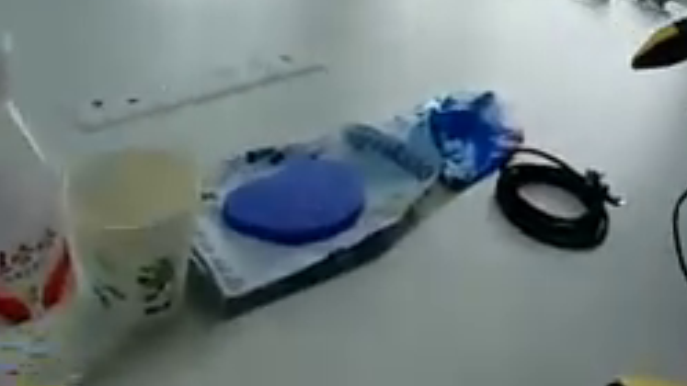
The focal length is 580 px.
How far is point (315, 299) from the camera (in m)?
0.34
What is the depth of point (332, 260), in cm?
36.6
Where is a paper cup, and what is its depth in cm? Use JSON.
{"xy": [133, 199], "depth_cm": 27.4}
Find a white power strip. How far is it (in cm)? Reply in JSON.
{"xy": [224, 81], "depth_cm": 58.0}
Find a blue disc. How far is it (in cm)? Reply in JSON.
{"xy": [310, 199], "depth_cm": 40.7}
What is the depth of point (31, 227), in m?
0.20
